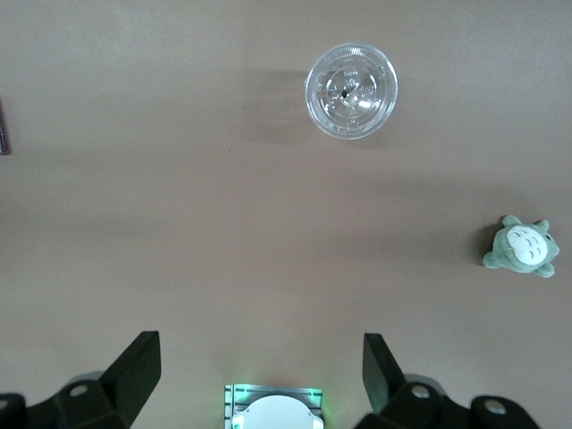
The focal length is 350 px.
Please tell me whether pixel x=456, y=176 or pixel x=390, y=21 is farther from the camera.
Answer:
The more distant is pixel x=456, y=176.
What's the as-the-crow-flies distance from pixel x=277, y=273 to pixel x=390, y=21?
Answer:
I get 42.2 cm.
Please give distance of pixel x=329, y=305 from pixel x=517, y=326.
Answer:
Just about 36.1 cm.
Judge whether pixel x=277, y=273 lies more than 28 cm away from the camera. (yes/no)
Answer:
Yes
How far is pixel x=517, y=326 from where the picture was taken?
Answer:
About 64.7 cm from the camera.
